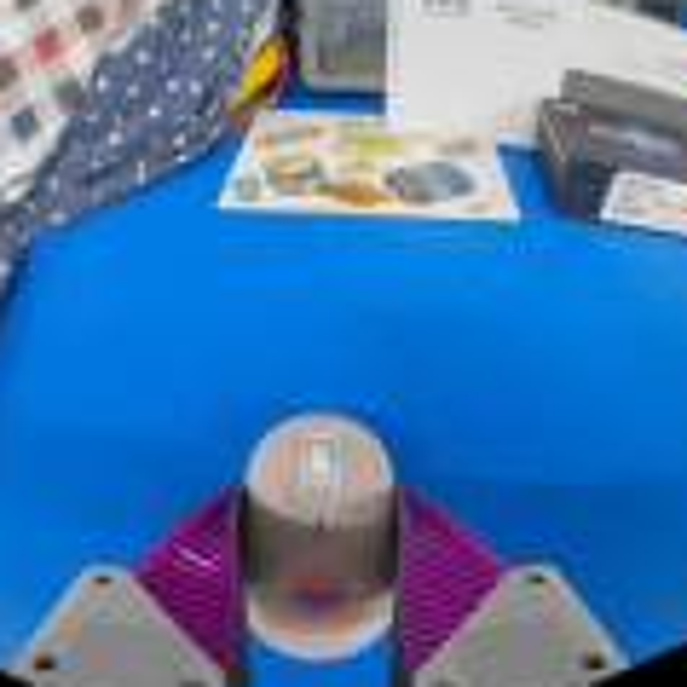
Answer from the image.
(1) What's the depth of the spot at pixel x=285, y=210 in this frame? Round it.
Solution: Looks like 34 cm.
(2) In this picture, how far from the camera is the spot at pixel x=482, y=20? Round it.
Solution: Estimated at 31 cm.
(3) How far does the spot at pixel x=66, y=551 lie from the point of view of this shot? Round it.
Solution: Its depth is about 19 cm.
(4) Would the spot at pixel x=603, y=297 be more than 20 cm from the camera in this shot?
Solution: Yes.
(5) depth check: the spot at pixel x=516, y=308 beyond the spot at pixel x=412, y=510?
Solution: Yes.
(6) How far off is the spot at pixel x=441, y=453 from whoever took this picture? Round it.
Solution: It's 23 cm away.
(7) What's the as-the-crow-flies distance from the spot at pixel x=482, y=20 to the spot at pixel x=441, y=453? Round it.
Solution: approx 31 cm
